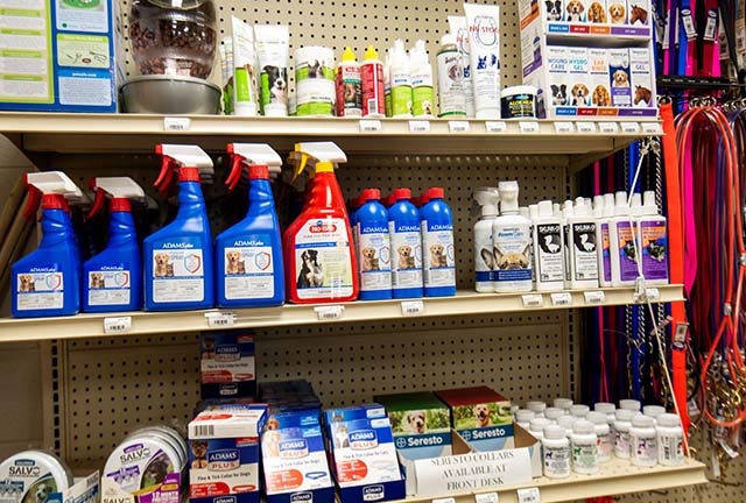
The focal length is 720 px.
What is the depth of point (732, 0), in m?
1.730
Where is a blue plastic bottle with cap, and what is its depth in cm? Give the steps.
Position in the image: (181, 240)
Opposite edges: (176, 310), (187, 146)
Span in the image = √((187 − 176)² + (310 − 146)²) = 164 px
Physical span ≈ 27.7 cm
Distance from the camera = focal length × physical span ÷ span in the image = 720 × 27.7 ÷ 164 = 121.6 cm
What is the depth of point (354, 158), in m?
1.587
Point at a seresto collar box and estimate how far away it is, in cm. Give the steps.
Position in the image: (480, 417)
Opposite edges: (447, 390), (512, 445)
Span in the image = √((512 − 447)² + (445 − 390)²) = 85 px
Physical span ≈ 16.6 cm
Distance from the camera = focal length × physical span ÷ span in the image = 720 × 16.6 ÷ 85 = 140.6 cm
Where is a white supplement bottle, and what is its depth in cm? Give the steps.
Position in the image: (644, 441)
Opposite edges: (641, 415), (645, 466)
Span in the image = √((645 − 641)² + (466 − 415)²) = 51 px
Physical span ≈ 9.8 cm
Distance from the camera = focal length × physical span ÷ span in the image = 720 × 9.8 ÷ 51 = 138.4 cm
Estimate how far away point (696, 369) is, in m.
1.625
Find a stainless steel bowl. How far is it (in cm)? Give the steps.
Position in the image: (170, 96)
Opposite edges: (120, 92), (219, 97)
Span in the image = √((219 − 120)² + (97 − 92)²) = 99 px
Physical span ≈ 17.2 cm
Distance from the camera = focal length × physical span ÷ span in the image = 720 × 17.2 ÷ 99 = 125.1 cm
